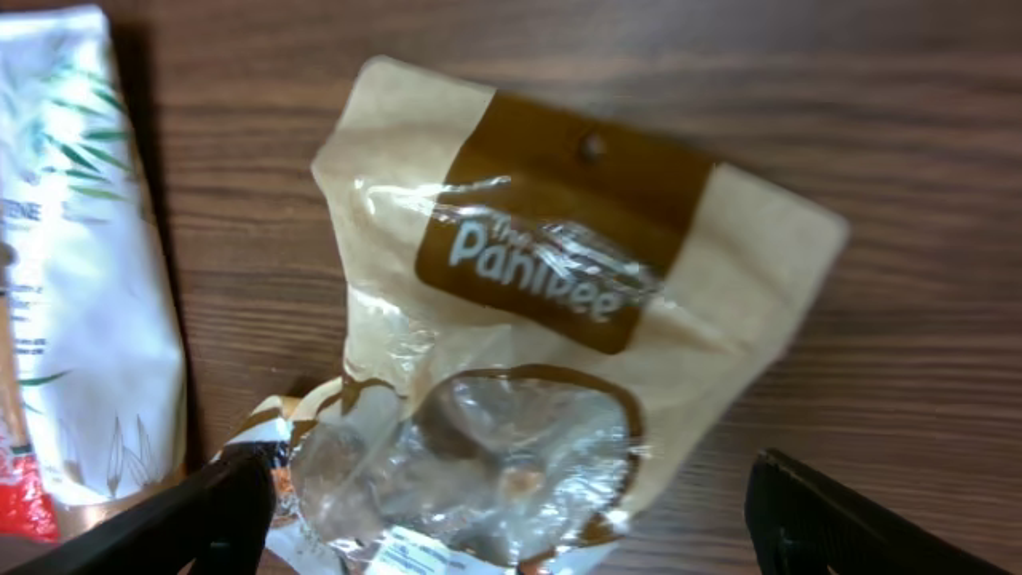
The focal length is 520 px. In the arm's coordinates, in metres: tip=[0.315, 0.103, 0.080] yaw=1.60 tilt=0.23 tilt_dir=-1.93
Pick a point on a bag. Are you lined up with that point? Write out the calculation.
Bag: at (543, 304)
Spot straight below the gripper: (549, 341)
Error right in the image ≈ -0.002 m
Error up in the image ≈ 0.011 m
Image right, in the arm's axes = (cos(yaw), sin(yaw)) = (cos(1.60), sin(1.60)) = (-0.029, 1.000)
Image up, in the arm's axes = (-sin(yaw), cos(yaw)) = (-1.000, -0.029)
Move = error right × image right + error up × image up = -0.002 × (-0.029, 1.000) + 0.011 × (-1.000, -0.029) = (-0.011, -0.002) m
Target = tip + move = (0.315, 0.103) + (-0.011, -0.002) = (0.304, 0.101) m
Length of the move = √((-0.011)² + (-0.002)²) = 0.011 m
Lined up (within 0.02 m)? 0.011 < 0.02, so yes
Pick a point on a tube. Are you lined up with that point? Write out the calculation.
Tube: at (80, 273)
Spot straight below the gripper: (549, 341)
Error right in the image ≈ -0.175 m
Error up in the image ≈ 0.005 m
Image right, in the arm's axes = (cos(yaw), sin(yaw)) = (cos(1.60), sin(1.60)) = (-0.029, 1.000)
Image up, in the arm's axes = (-sin(yaw), cos(yaw)) = (-1.000, -0.029)
Move = error right × image right + error up × image up = -0.175 × (-0.029, 1.000) + 0.005 × (-1.000, -0.029) = (0.000, -0.175) m
Target = tip + move = (0.315, 0.103) + (0.000, -0.175) = (0.315, -0.072) m
Length of the move = √(0.000² + (-0.175)²) = 0.175 m
Lined up (within 0.02 m)? 0.175 ≥ 0.02, so no
